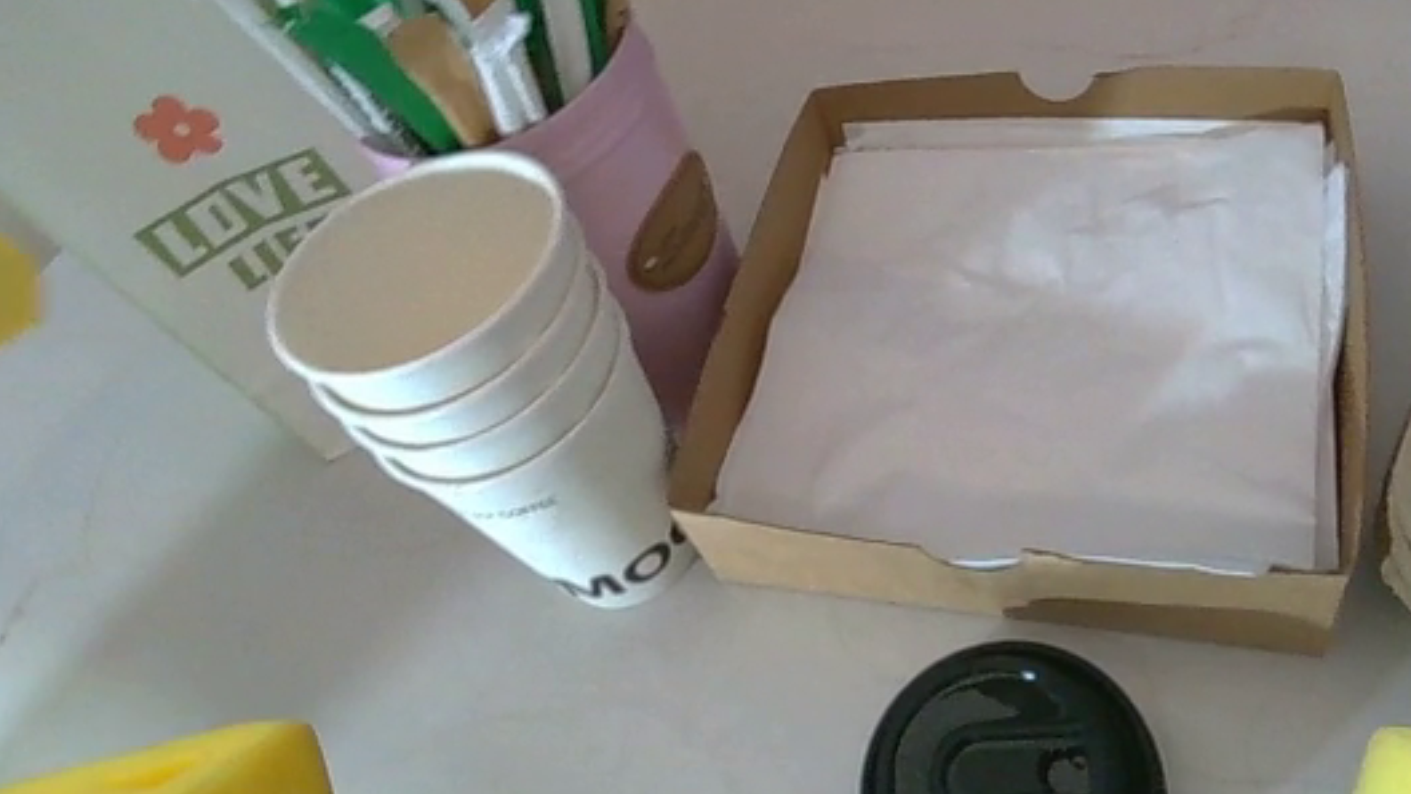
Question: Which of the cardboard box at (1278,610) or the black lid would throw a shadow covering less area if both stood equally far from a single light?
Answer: the black lid

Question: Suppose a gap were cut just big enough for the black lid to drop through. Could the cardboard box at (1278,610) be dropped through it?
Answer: no

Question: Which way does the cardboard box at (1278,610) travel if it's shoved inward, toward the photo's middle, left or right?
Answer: left

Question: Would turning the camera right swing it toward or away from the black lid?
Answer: toward

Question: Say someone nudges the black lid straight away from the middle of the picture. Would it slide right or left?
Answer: right

